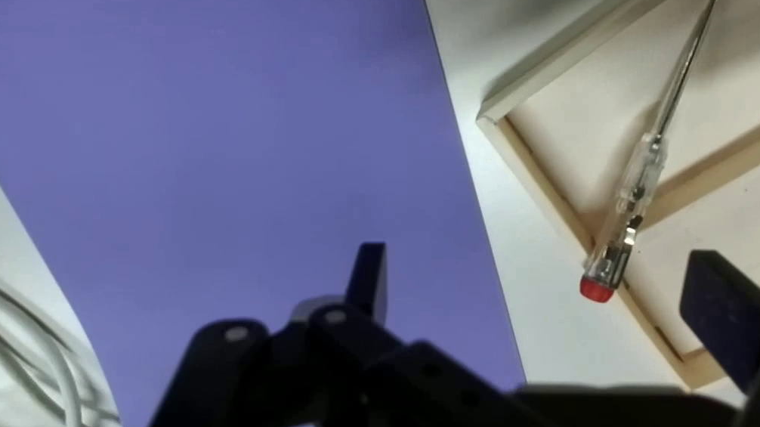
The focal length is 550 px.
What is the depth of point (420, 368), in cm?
9.1
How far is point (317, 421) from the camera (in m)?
0.117
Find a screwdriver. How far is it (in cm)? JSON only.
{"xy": [607, 260], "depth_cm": 24.0}
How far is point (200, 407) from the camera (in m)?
0.088
